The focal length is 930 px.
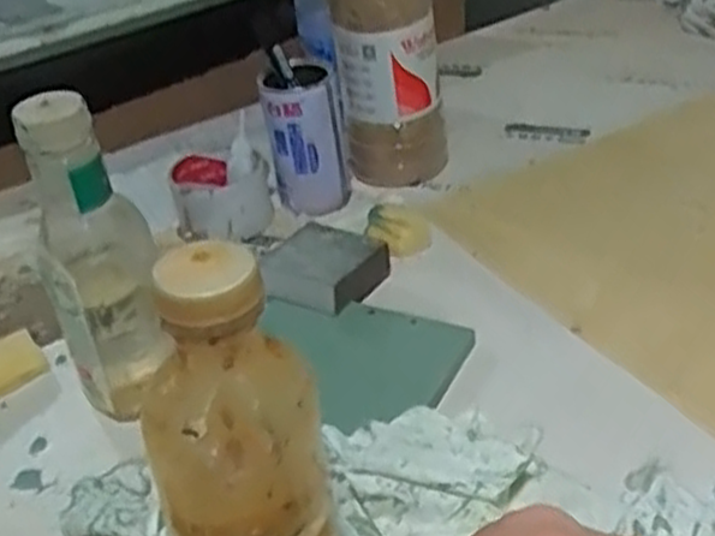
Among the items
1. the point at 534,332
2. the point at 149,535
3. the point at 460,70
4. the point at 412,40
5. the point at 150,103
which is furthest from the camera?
the point at 460,70

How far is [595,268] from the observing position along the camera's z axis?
2.143 ft

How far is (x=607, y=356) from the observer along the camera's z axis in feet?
1.925

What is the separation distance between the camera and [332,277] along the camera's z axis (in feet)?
2.075

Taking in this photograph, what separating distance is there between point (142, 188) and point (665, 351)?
1.824ft

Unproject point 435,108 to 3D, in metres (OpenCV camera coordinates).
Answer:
(0.069, -0.140, 0.815)

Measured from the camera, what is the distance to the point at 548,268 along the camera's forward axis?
0.654 m

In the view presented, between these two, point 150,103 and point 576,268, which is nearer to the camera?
point 576,268

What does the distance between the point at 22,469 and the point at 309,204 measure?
341 mm

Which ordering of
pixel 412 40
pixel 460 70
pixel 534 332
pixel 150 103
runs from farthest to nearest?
pixel 460 70 > pixel 150 103 > pixel 412 40 > pixel 534 332

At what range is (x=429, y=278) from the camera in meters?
0.675

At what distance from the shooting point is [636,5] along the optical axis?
1126 millimetres

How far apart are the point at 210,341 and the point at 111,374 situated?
267 mm

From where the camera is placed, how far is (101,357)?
0.568 metres

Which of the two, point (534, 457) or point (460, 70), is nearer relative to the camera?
point (534, 457)

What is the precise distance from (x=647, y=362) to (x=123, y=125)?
1.782 ft

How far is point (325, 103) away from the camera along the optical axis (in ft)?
2.518

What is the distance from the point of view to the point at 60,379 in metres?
0.628

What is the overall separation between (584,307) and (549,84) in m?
0.412

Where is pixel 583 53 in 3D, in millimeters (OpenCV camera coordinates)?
(250, -237, 1029)

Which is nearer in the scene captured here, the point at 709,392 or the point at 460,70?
the point at 709,392

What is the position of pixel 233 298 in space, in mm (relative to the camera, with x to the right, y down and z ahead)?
(-44, 11, 327)
